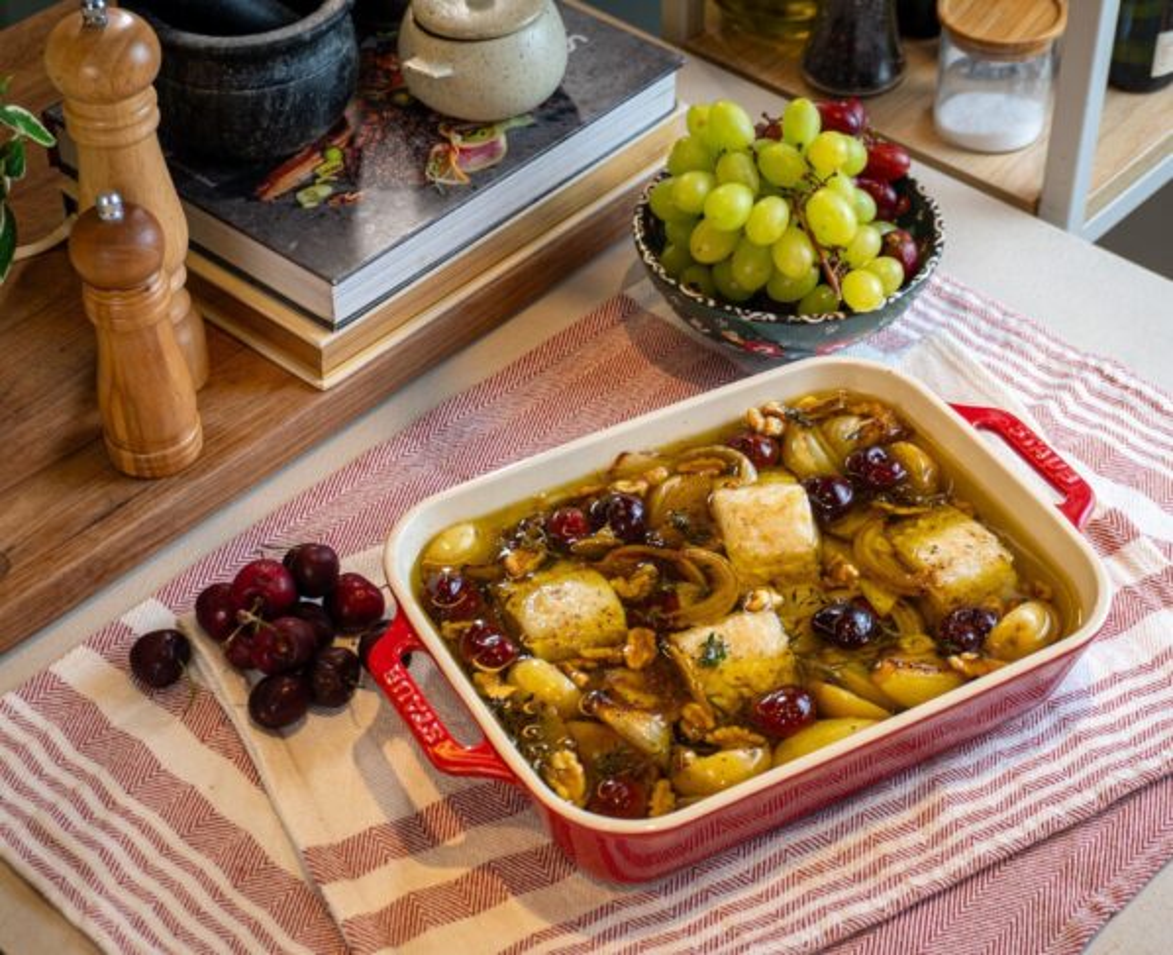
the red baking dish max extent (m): 0.3
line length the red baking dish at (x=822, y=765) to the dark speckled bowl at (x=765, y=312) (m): 0.3
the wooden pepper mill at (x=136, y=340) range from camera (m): 1.3
